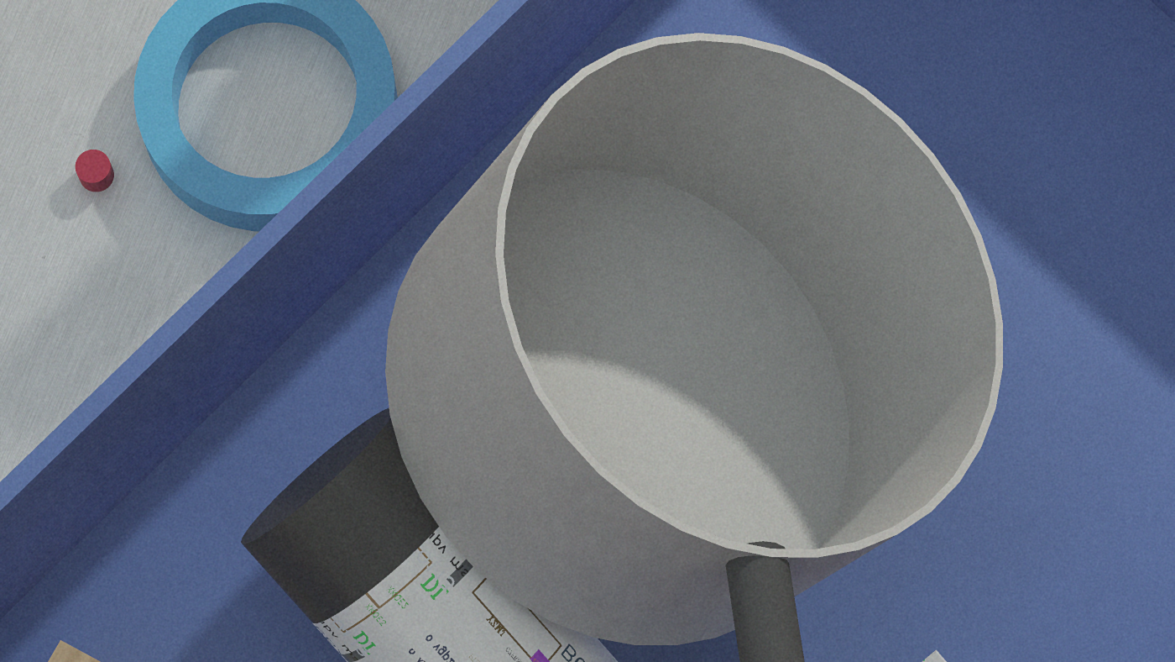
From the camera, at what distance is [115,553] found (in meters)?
1.548

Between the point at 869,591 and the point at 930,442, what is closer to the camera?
the point at 930,442

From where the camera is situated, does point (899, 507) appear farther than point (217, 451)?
No

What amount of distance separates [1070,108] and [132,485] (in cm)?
41.6

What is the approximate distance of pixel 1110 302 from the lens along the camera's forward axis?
1.572m

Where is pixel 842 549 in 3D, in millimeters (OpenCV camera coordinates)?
(89, 76, 1338)

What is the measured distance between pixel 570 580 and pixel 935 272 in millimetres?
185

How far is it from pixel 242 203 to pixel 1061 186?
0.336 metres

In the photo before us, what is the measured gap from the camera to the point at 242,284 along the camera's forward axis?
1464mm

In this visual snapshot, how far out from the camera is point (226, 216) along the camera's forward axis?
1.573m

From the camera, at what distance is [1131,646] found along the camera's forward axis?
1.534m

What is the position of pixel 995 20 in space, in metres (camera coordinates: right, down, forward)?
(0.171, -0.130, 1.605)

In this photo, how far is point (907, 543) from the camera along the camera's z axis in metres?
1.546

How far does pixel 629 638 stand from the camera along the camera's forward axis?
141.6 cm

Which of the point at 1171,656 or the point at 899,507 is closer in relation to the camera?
the point at 899,507

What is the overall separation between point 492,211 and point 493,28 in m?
0.162

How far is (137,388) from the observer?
1.456m
